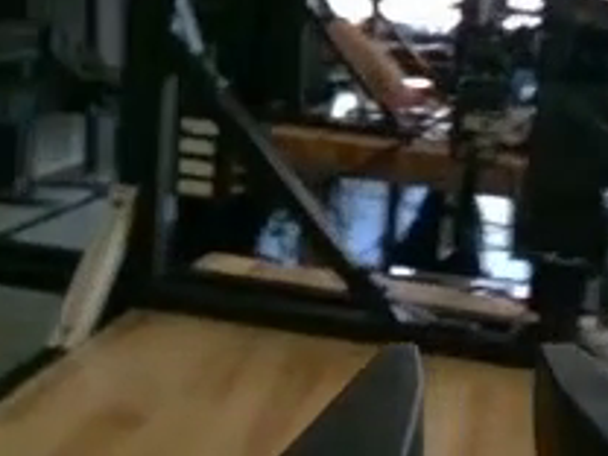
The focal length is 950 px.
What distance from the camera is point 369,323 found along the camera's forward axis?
0.81 metres

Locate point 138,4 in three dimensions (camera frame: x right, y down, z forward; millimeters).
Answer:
(-131, -181, 791)

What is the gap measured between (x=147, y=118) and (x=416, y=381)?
28.98 inches

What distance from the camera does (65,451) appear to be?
58.9cm

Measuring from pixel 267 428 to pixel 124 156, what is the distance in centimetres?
29.8

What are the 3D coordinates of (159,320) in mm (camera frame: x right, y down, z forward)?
(-120, 78, 822)

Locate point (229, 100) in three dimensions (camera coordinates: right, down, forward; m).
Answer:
(-0.060, -0.107, 0.812)

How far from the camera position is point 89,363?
0.72 meters

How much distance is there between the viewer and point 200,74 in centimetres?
80.2

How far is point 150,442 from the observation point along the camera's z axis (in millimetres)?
607

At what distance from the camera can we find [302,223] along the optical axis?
80.9cm

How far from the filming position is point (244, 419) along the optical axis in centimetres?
64.9

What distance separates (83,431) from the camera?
61.5 centimetres

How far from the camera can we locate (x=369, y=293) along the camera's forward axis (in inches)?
32.02

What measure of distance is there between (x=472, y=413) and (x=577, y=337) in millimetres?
136
